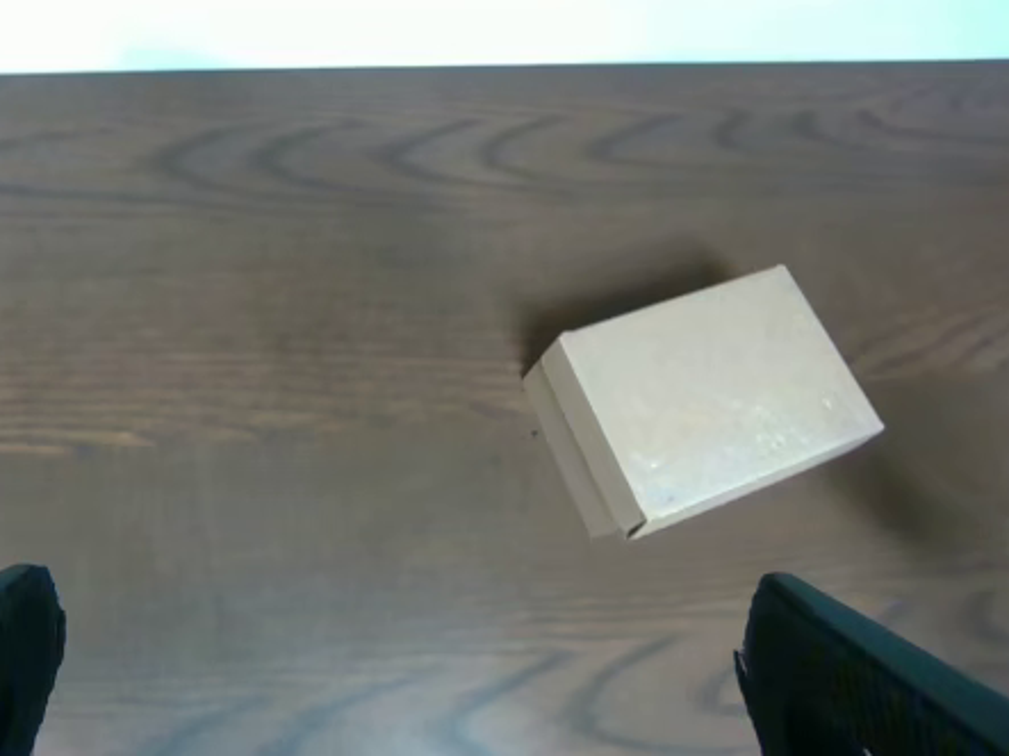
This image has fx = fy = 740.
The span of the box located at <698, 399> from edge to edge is 14.2cm.
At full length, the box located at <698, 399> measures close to 21.6cm.
